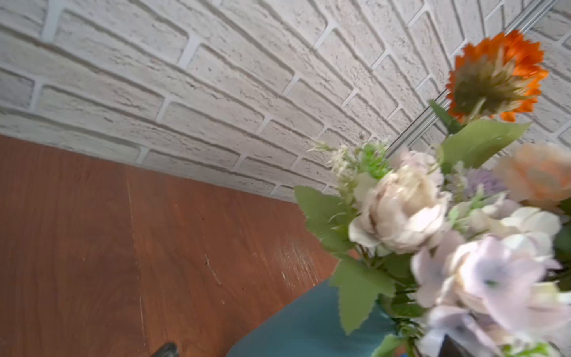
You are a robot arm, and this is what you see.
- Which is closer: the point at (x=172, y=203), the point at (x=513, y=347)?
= point at (x=513, y=347)
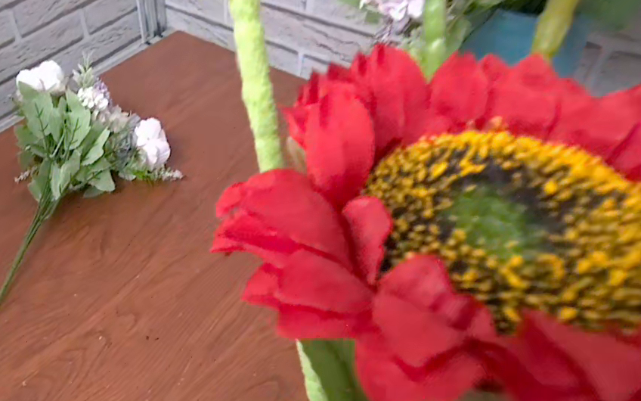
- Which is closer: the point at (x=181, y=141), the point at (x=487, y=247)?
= point at (x=487, y=247)
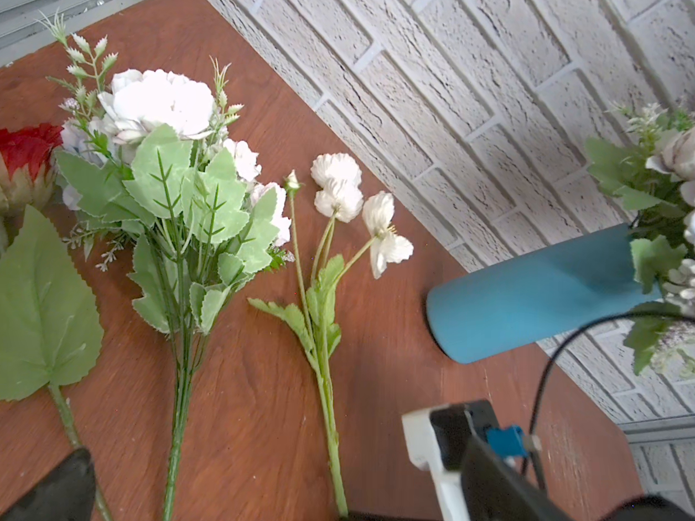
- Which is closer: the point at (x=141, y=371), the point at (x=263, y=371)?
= point at (x=141, y=371)
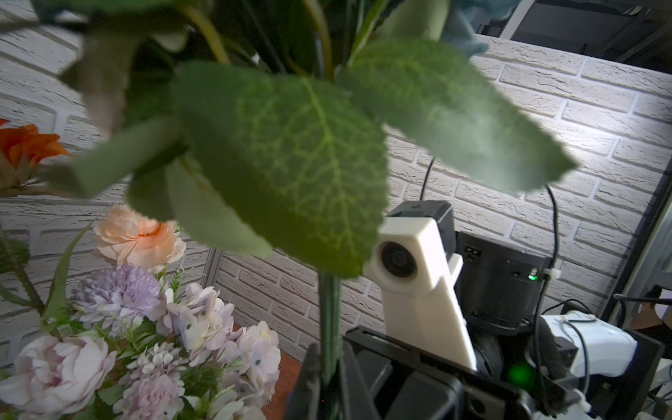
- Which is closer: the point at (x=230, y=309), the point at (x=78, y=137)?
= point at (x=230, y=309)
